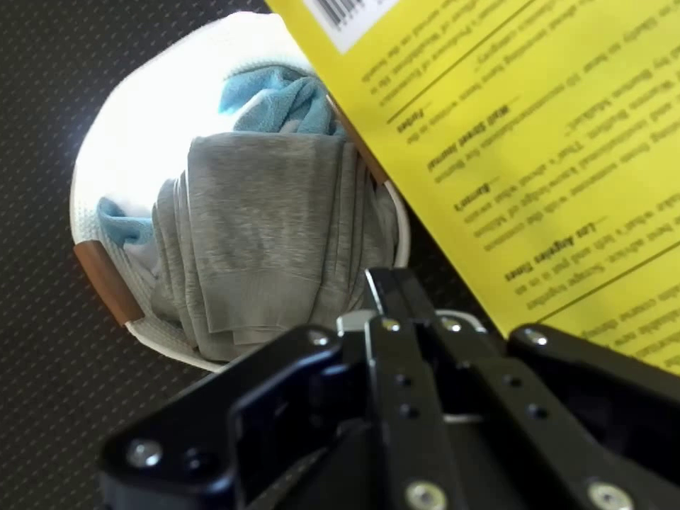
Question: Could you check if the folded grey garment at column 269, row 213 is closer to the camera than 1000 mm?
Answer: Yes

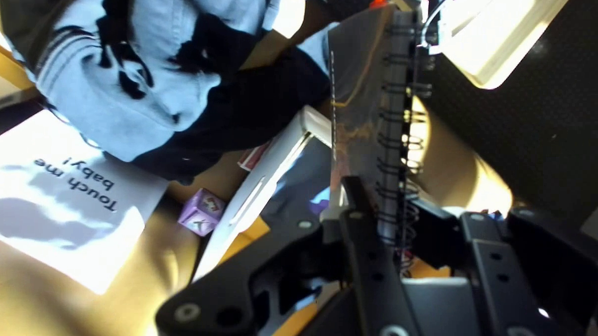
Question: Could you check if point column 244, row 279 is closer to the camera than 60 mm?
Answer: No

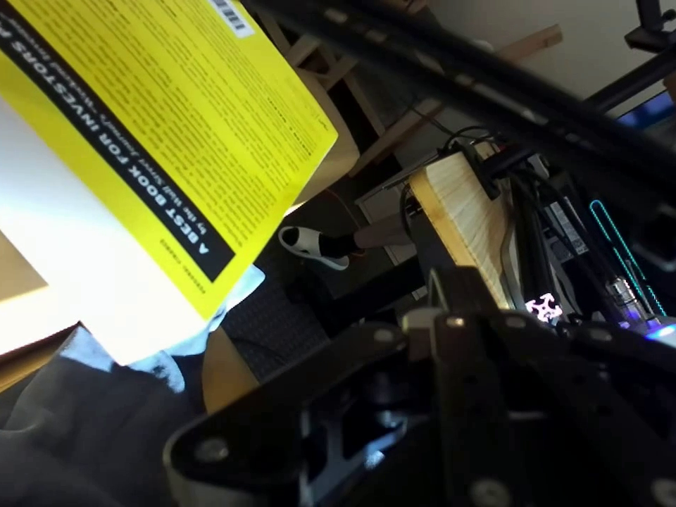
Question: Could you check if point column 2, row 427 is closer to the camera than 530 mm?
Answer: Yes

